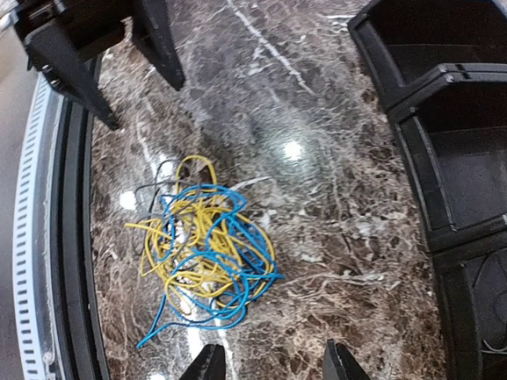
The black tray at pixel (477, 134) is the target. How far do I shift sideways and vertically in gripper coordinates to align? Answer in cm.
right by 20.4 cm, up by 4.4 cm
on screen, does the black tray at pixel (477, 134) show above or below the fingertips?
above
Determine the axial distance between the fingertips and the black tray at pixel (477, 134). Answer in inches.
approx. 7.6 in
